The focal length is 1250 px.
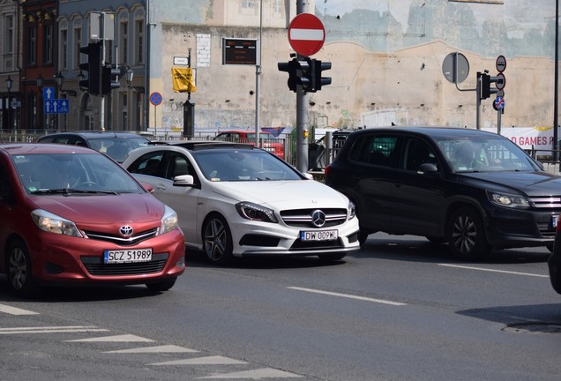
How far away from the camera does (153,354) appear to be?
8.95 m

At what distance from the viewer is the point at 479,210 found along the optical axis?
16.2 meters

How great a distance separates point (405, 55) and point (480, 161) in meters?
53.8

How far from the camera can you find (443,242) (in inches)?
742

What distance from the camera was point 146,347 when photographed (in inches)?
364

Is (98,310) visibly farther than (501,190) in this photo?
No

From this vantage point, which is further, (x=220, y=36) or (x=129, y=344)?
(x=220, y=36)

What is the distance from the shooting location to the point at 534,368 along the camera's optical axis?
856 centimetres

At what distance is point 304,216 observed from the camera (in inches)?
597

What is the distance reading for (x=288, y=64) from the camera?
77.4 feet

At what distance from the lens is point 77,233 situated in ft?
38.8

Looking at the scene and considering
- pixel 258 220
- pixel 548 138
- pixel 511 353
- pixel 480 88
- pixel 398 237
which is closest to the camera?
pixel 511 353

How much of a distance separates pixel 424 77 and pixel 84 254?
60.2 metres

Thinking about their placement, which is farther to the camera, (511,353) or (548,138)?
(548,138)

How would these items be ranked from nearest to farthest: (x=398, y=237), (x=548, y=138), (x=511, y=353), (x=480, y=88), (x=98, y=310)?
(x=511, y=353) < (x=98, y=310) < (x=398, y=237) < (x=480, y=88) < (x=548, y=138)

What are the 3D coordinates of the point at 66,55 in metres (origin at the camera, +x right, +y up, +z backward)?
(-12.78, 8.09, -74.69)

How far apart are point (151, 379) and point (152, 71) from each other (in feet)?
194

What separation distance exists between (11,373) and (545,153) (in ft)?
99.8

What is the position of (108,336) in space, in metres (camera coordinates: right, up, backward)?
(-1.35, -1.14, -9.77)

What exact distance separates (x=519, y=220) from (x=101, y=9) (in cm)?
5812

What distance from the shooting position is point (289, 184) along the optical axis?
16.0 meters

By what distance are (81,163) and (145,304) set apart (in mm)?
2231

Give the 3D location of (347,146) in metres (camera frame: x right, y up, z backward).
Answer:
(1.01, 0.66, -18.94)
